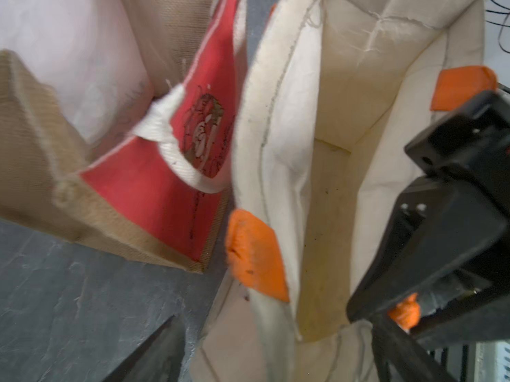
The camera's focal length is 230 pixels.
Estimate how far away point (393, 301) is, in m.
0.103
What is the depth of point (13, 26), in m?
0.171
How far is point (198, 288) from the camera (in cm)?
30.0
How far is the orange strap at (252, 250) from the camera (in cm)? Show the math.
True size ~ 3.7 cm
Edge pixels: (244, 210), (261, 292)
Size in pixels = sqrt((261 - 244)**2 + (292 - 210)**2) = 84 px
Depth = focal length * true size / size in pixels = 230 * 3.7 / 84 = 10.1 cm
